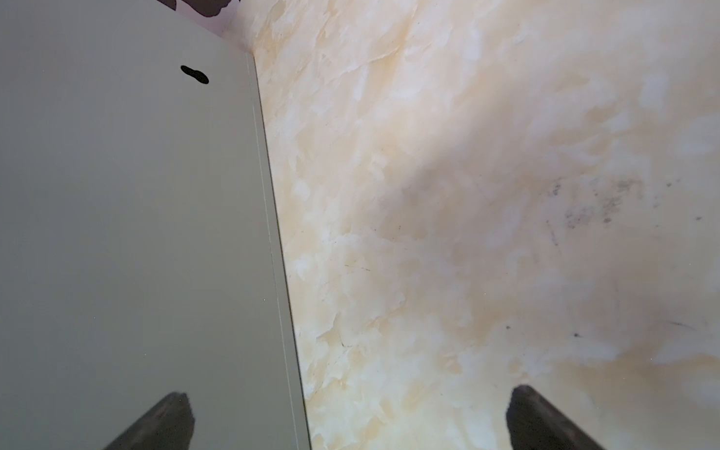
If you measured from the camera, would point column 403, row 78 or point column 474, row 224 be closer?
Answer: point column 474, row 224
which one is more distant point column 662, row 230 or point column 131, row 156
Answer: point column 131, row 156
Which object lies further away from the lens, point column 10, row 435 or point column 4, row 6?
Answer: point column 4, row 6
